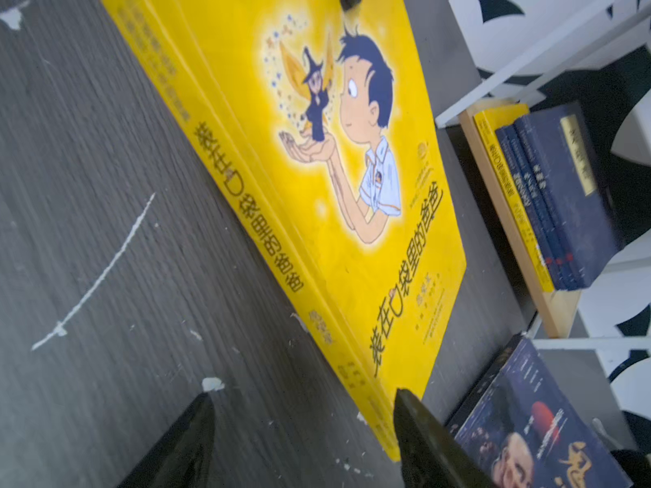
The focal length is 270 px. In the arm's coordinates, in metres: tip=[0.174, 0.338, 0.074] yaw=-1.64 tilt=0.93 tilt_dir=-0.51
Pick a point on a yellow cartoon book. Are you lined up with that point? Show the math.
Yellow cartoon book: at (290, 85)
Spot straight below the gripper: (242, 384)
Error right in the image ≈ -0.020 m (measured parallel to the ground, though from here the point appears right of the landing spot)
Error up in the image ≈ 0.100 m
Image right, in the arm's axes = (cos(yaw), sin(yaw)) = (cos(-1.64), sin(-1.64)) = (-0.069, -0.998)
Image up, in the arm's axes = (-sin(yaw), cos(yaw)) = (0.998, -0.069)
Move = error right × image right + error up × image up = -0.020 × (-0.069, -0.998) + 0.100 × (0.998, -0.069) = (0.101, 0.013) m
Target = tip + move = (0.174, 0.338) + (0.101, 0.013) = (0.275, 0.351) m
Distance to move = √(0.101² + 0.013²) = 0.102 m
Lined up (within 0.02 m)? 0.102 ≥ 0.02, so no
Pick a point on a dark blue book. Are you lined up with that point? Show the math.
Dark blue book: at (551, 131)
Spot straight below the gripper: (242, 384)
Error right in the image ≈ 0.319 m
Error up in the image ≈ 0.239 m
Image right, in the arm's axes = (cos(yaw), sin(yaw)) = (cos(-1.64), sin(-1.64)) = (-0.069, -0.998)
Image up, in the arm's axes = (-sin(yaw), cos(yaw)) = (0.998, -0.069)
Move = error right × image right + error up × image up = 0.319 × (-0.069, -0.998) + 0.239 × (0.998, -0.069) = (0.217, -0.335) m
Target = tip + move = (0.174, 0.338) + (0.217, -0.335) = (0.391, 0.003) m
Distance to move = √(0.217² + (-0.335)²) = 0.399 m
Lined up (within 0.02 m)? 0.399 ≥ 0.02, so no
